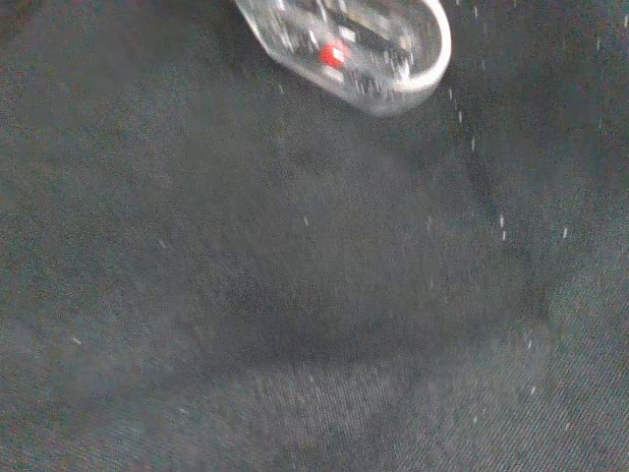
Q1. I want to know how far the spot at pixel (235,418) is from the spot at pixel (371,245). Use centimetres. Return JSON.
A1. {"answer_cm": 5.7}

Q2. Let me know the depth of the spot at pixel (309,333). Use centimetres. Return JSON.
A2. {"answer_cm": 15.0}

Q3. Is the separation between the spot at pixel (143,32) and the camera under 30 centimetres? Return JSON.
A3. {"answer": true}

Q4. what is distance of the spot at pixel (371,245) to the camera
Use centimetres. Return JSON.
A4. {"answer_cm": 16.2}

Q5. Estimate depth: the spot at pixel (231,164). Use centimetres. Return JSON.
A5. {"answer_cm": 17.0}

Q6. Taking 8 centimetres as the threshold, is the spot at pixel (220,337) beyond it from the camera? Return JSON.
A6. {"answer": true}

